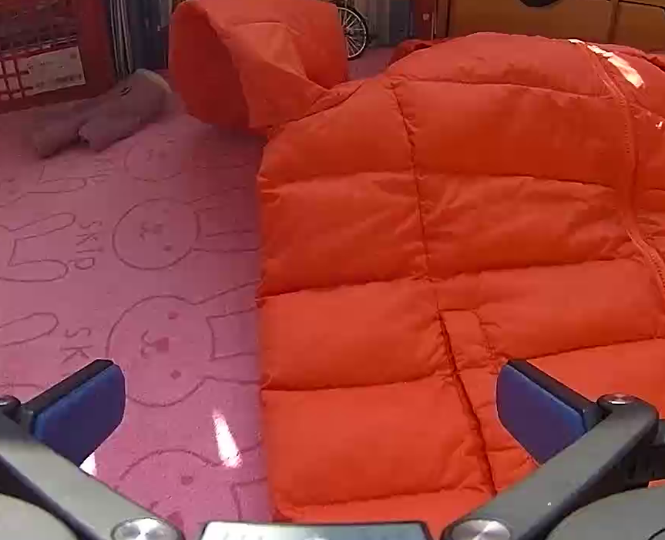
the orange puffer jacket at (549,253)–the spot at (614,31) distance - 50.5cm
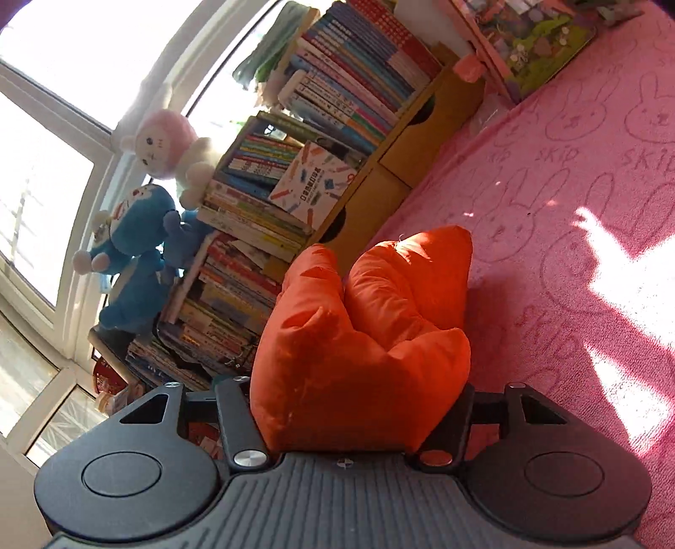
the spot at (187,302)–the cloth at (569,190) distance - 60.4cm
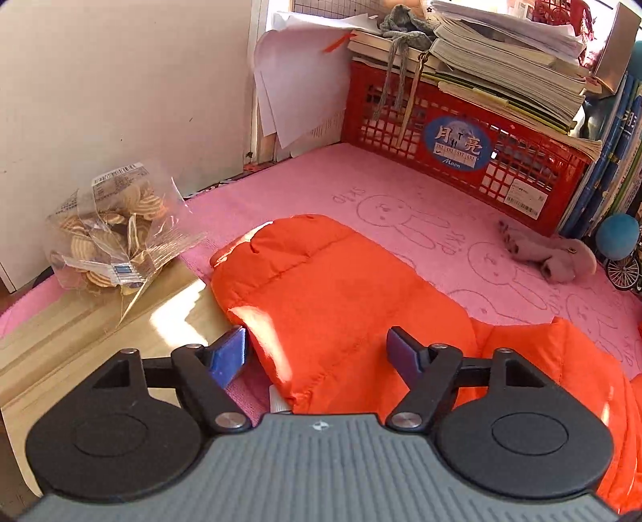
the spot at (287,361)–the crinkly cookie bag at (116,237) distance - 10.6cm
